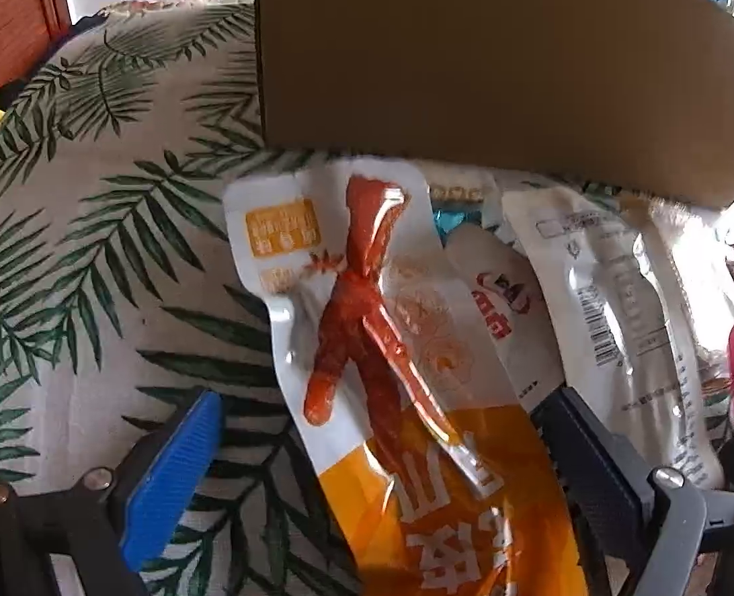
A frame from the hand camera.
- Based on this photo, what's the distance between the surface at (x=143, y=326) and the surface at (x=292, y=214)?
A. 1.2 inches
B. 1.7 inches
C. 0.8 inches
D. 2.5 inches
- D. 2.5 inches
- Depth of the surface at (x=475, y=189) from the viewer?
A. 1.5 inches
B. 3.1 inches
C. 0.8 inches
D. 6.1 inches
- D. 6.1 inches
- How far does the camera sit from the surface at (x=685, y=199)?
A. 23.1 inches
B. 13.3 inches
C. 40.1 inches
D. 7.7 inches
- D. 7.7 inches
- Depth estimate for the surface at (x=143, y=326), please.
A. 4.9 inches
B. 2.6 inches
- A. 4.9 inches
- In terms of distance from the camera, by what margin does the surface at (x=150, y=23) exceed the surface at (x=319, y=169)?
A. 4.7 inches
B. 8.3 inches
- A. 4.7 inches
- If I'm looking through this camera, how far away is the surface at (x=292, y=214)?
A. 4.9 inches
B. 1.6 inches
C. 2.8 inches
D. 1.0 inches
- A. 4.9 inches
- how far apart the surface at (x=319, y=169) and the surface at (x=475, y=189)
A. 5.4 inches
B. 2.5 inches
- B. 2.5 inches
